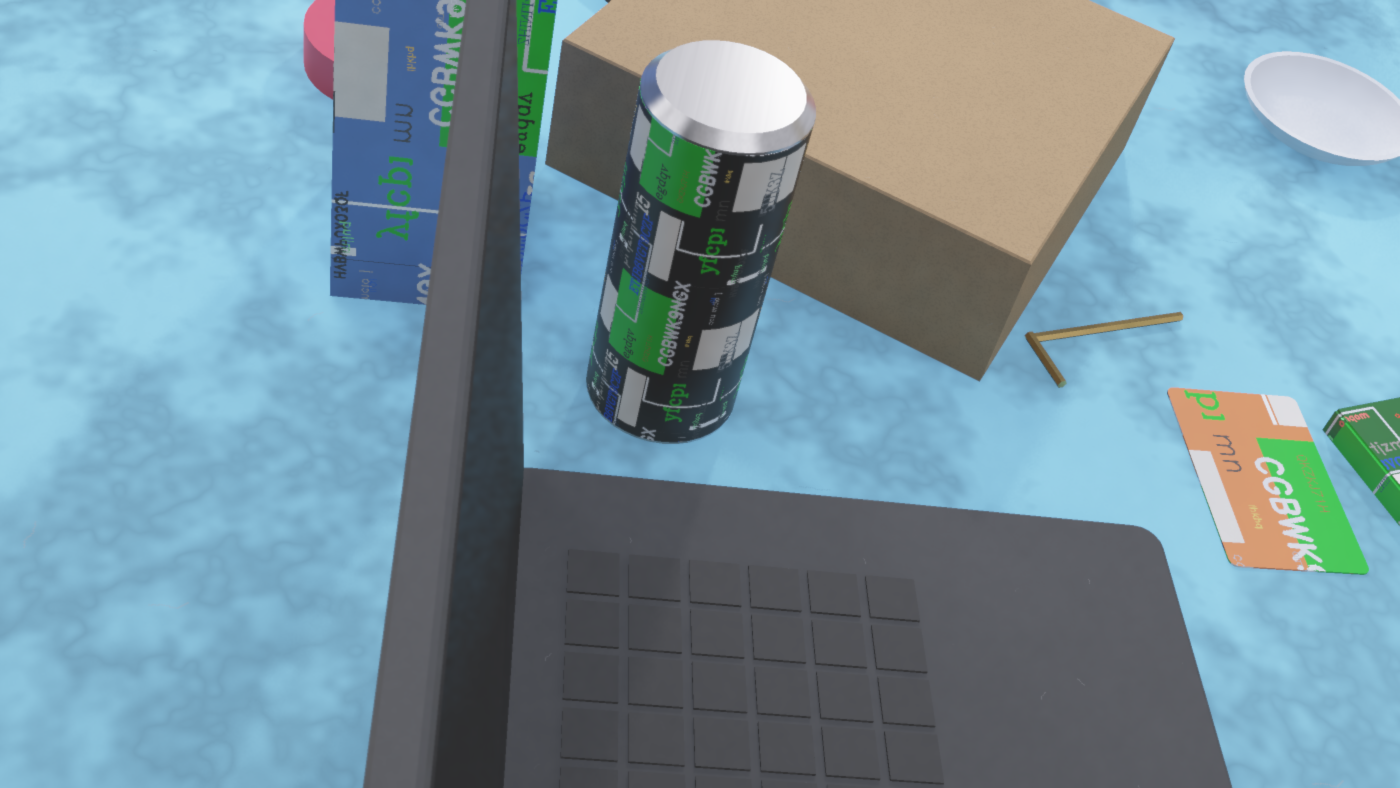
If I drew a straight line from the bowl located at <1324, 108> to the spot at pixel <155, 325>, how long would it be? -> About 54.9 cm apart.
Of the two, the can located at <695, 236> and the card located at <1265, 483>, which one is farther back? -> Farther: the card
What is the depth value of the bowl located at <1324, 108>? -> Approximately 77.1 cm.
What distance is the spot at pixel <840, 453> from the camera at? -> Depth: 56.1 cm.
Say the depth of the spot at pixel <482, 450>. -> About 30.4 cm from the camera.
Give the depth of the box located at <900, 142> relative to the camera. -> The camera is 59.1 cm from the box located at <900, 142>.
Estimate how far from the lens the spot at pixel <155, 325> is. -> Depth: 54.5 cm.
